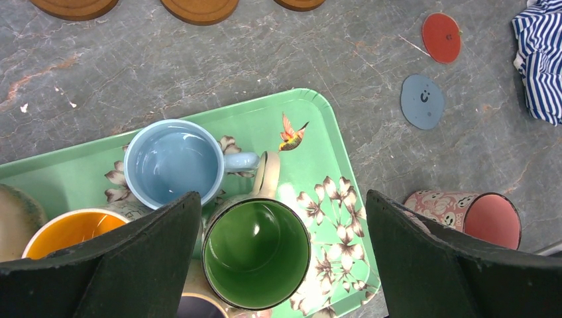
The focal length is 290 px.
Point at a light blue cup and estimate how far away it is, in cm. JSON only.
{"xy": [173, 162], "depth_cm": 34.8}
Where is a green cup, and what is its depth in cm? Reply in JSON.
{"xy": [258, 254], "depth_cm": 35.8}
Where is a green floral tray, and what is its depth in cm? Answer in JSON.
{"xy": [318, 126], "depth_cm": 40.5}
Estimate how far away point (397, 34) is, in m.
0.457
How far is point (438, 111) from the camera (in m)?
0.464
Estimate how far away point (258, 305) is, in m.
0.261
